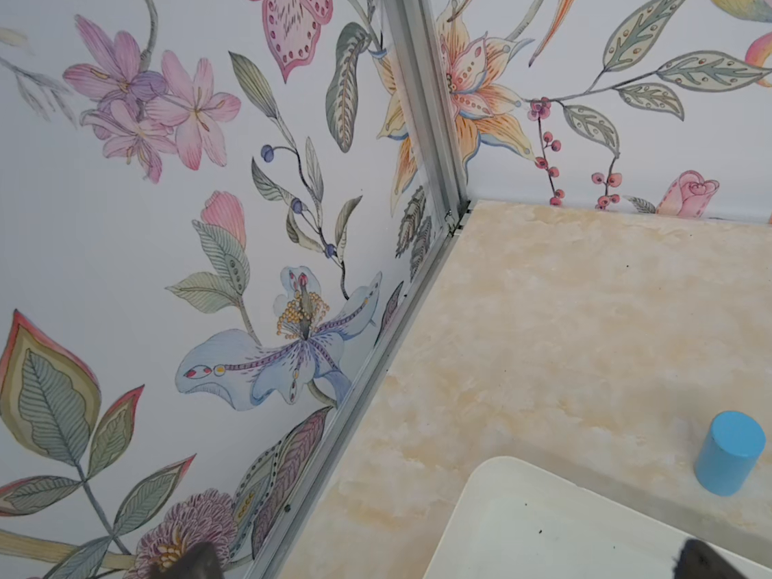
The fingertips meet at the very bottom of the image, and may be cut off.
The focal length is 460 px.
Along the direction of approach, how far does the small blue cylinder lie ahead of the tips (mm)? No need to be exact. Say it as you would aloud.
One hundred fifty-one millimetres.
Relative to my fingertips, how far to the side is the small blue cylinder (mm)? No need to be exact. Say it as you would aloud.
One hundred seventy-one millimetres right.
